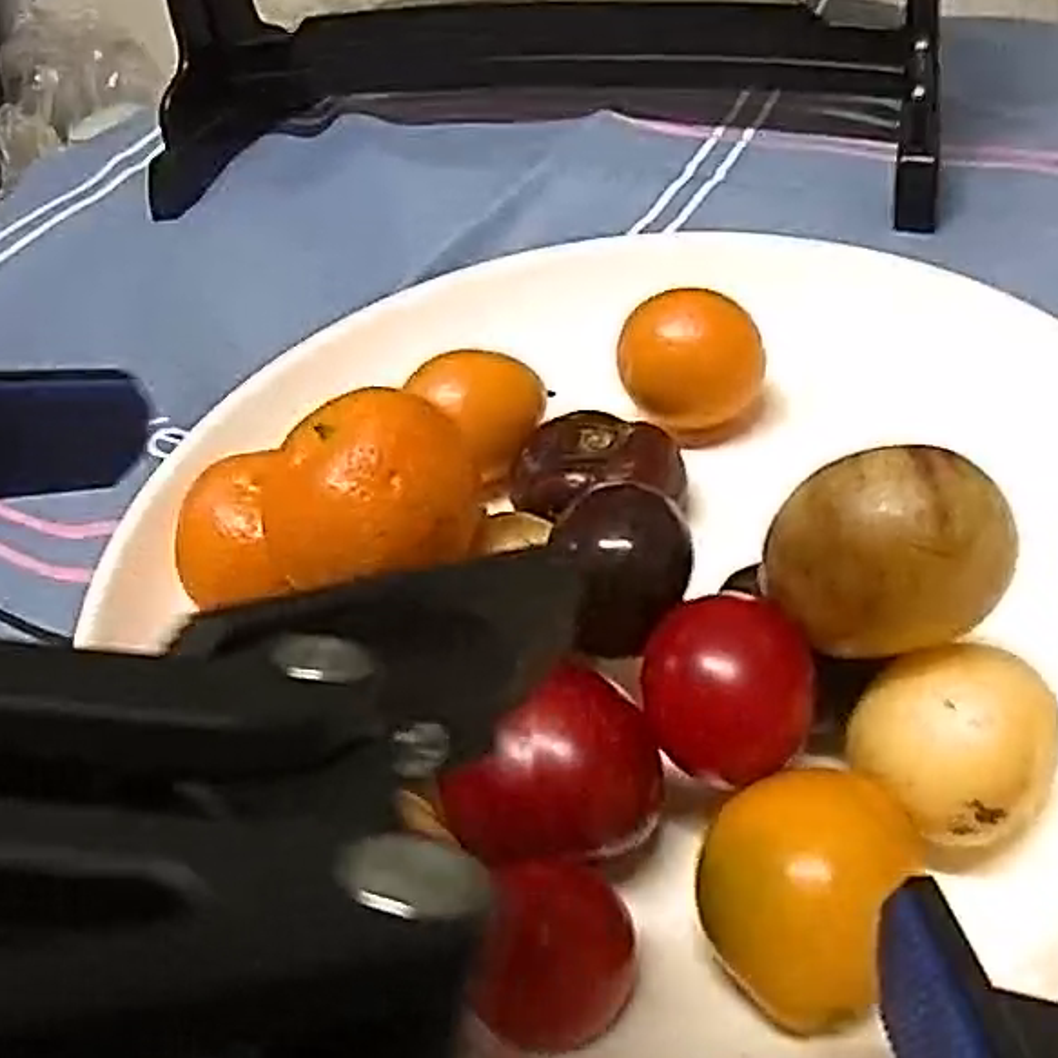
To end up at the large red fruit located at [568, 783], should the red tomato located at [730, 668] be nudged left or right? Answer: Left.
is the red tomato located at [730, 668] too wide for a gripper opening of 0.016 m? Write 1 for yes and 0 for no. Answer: 1
